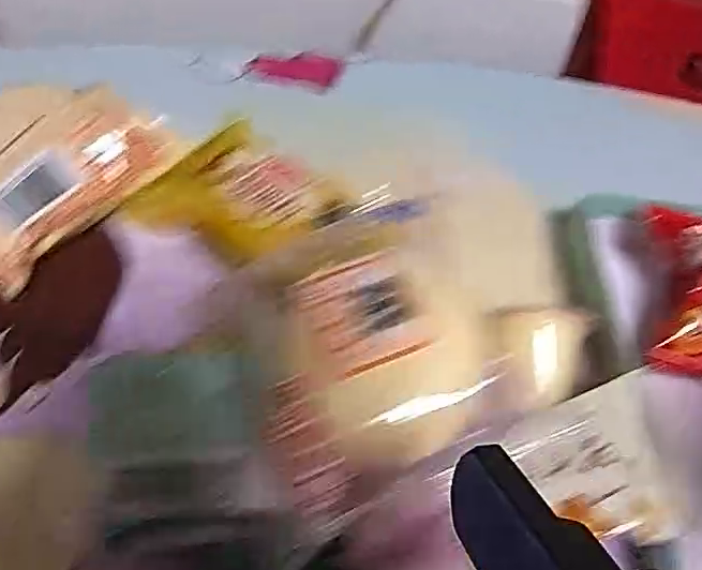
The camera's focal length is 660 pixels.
The depth at pixel (x=465, y=417) is 15.8 centimetres.
Pixel (x=65, y=398) lies at a distance from pixel (x=449, y=14) of about 34.1 centimetres.
Pixel (x=143, y=316) lies at roughly 24.2 centimetres from the camera.
Out of pixel (x=6, y=477) and pixel (x=449, y=14), closest to the camera is pixel (x=6, y=477).
Pixel (x=217, y=66) lies at roughly 35.2 centimetres from the camera.
Pixel (x=250, y=443) appears at a camera distance of 16.9 centimetres.
A string stretched from pixel (x=250, y=443) to pixel (x=143, y=316) would measure 9.5 centimetres.
